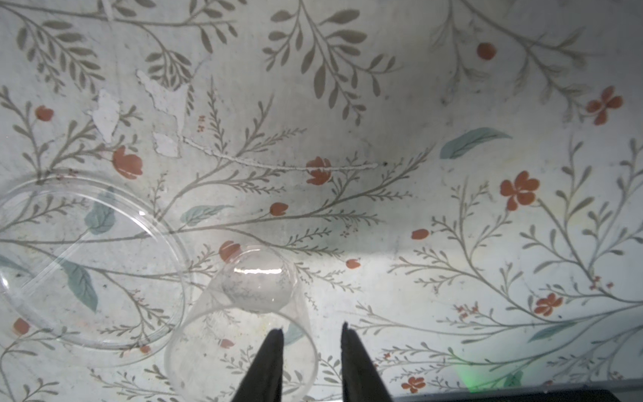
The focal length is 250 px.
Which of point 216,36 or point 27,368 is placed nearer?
point 216,36

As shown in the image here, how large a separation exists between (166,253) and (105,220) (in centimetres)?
2.9

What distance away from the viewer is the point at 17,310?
0.12m

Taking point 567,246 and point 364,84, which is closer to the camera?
point 364,84

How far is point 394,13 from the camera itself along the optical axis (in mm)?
95

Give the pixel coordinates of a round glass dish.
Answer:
[70,259]

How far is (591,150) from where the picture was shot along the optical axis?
12.3cm

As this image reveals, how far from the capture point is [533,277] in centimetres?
14.7

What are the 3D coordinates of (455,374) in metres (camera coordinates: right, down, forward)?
(0.087, 0.106, 0.170)

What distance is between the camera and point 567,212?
0.13 meters

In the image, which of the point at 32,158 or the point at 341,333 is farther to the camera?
the point at 341,333

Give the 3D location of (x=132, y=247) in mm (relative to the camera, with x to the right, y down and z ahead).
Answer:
(-90, 20, 118)

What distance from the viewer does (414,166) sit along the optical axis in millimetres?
117

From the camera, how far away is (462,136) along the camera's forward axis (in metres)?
0.11

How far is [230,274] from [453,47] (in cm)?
13.7

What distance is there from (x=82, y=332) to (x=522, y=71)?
0.794 ft

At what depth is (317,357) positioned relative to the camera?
0.499 ft

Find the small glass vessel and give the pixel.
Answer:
(253, 287)

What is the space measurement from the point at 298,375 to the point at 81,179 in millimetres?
150
